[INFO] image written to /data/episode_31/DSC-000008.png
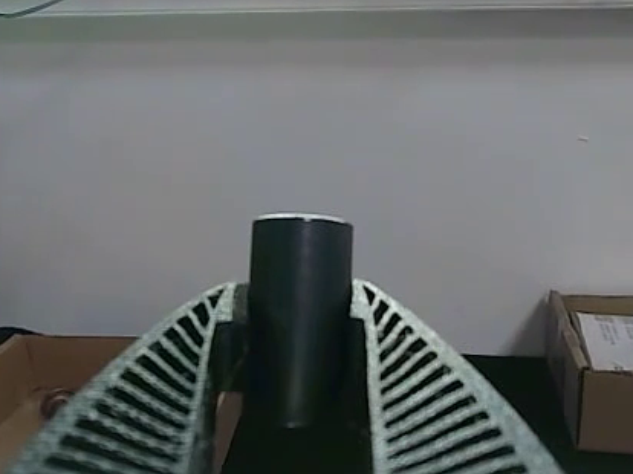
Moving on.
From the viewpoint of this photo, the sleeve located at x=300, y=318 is 126 mm away.
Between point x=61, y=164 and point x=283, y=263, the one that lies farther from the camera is point x=61, y=164.
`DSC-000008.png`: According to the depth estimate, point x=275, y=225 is 127 mm from the camera.
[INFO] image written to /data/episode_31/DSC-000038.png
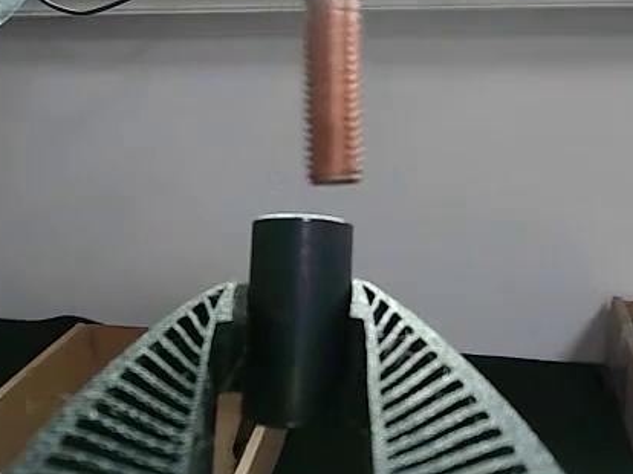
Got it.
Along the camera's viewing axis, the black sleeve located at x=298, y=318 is 125 mm out.
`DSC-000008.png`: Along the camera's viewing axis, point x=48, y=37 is 495 mm out.
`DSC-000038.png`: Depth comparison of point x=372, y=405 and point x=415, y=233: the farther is point x=415, y=233.
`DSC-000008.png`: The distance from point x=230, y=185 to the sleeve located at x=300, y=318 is 393 mm.
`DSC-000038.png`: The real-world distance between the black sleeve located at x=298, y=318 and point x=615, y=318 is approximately 406 mm.
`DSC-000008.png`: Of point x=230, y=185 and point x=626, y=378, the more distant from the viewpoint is point x=230, y=185.
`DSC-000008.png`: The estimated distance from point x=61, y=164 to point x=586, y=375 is 391 mm.
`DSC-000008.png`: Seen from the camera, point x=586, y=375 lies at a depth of 406 mm.
